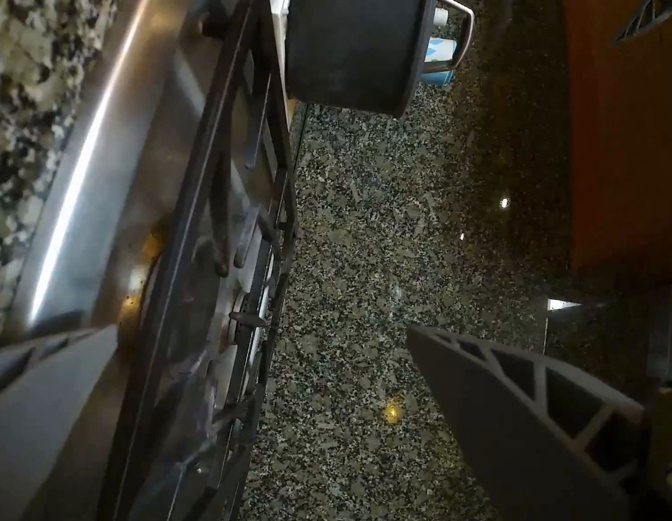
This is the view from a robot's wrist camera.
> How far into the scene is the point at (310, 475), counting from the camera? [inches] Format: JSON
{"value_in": 25}
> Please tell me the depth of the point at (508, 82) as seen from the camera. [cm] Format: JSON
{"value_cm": 75}
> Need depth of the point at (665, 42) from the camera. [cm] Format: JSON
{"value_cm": 49}
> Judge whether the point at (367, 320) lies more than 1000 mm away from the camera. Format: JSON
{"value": false}
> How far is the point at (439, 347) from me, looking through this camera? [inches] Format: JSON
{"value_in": 4}
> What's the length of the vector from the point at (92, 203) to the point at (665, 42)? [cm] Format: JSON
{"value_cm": 67}
